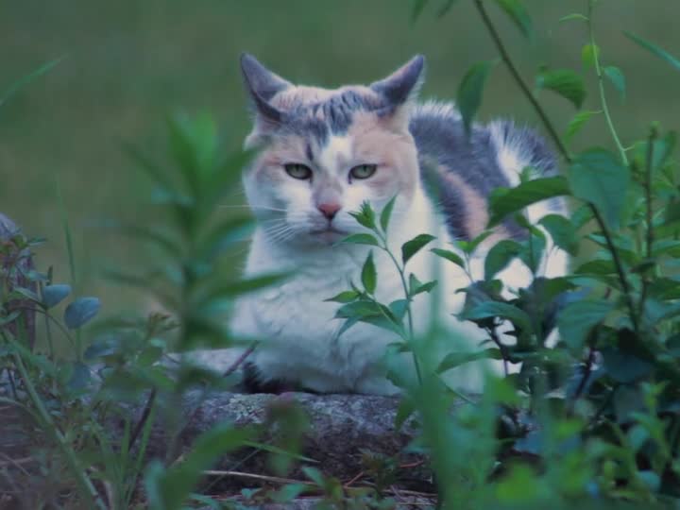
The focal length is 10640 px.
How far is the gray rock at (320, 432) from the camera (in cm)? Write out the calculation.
Edge pixels: (177, 433), (424, 460)
Physical size ≈ 15.8 cm
Size in pixels = √((424 − 177)² + (460 − 433)²) = 248 px
Depth = focal length × physical size ÷ size in pixels = 10640 × 15.8 ÷ 248 = 677.9 cm
